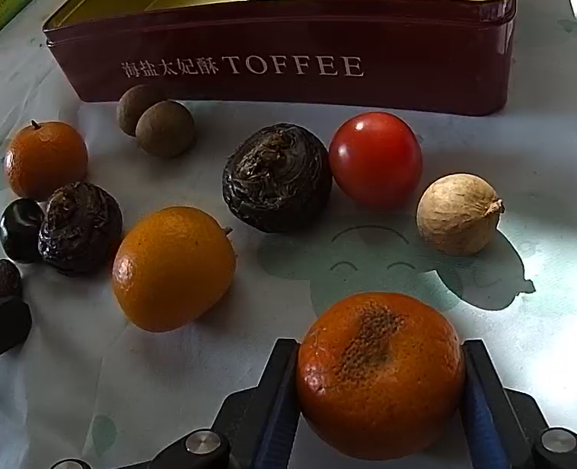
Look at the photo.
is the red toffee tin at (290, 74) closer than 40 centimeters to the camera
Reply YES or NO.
YES.
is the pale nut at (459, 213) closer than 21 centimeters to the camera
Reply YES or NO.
YES.
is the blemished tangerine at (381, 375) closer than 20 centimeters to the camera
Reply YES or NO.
YES.
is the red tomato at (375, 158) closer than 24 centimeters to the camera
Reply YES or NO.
YES.
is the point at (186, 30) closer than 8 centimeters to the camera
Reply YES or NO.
NO.
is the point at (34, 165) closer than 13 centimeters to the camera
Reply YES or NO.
NO.
